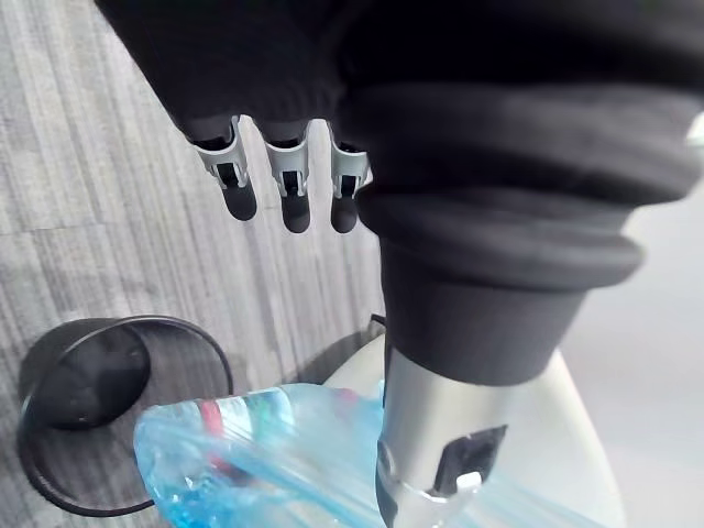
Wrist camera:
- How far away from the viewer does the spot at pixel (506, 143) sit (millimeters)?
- 52 mm
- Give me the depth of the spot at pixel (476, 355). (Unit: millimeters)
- 70 mm
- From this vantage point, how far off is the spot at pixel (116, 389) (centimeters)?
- 52.7 cm
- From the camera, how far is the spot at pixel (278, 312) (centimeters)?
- 76.5 cm
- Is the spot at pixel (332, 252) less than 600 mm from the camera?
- Nope
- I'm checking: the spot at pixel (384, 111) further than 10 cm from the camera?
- Nope
